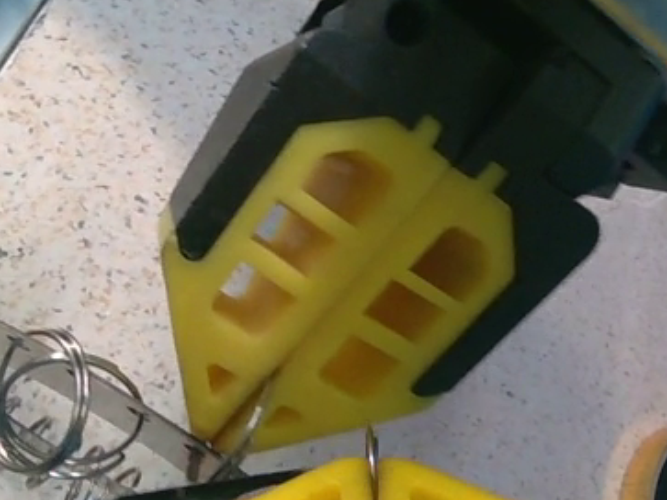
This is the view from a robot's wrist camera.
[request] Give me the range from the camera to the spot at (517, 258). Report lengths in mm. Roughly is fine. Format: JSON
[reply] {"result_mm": 105}
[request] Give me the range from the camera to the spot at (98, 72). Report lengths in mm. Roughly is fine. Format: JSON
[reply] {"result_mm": 298}
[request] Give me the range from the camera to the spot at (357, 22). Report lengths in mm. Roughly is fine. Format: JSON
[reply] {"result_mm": 92}
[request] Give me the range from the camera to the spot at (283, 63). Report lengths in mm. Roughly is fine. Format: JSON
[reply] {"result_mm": 94}
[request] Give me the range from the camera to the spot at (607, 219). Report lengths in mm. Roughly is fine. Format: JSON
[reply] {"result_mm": 501}
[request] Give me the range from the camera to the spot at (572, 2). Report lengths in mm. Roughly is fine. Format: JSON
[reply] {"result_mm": 91}
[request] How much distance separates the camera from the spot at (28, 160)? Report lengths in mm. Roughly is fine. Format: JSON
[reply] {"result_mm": 273}
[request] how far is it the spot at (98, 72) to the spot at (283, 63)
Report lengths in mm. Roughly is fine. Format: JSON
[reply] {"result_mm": 229}
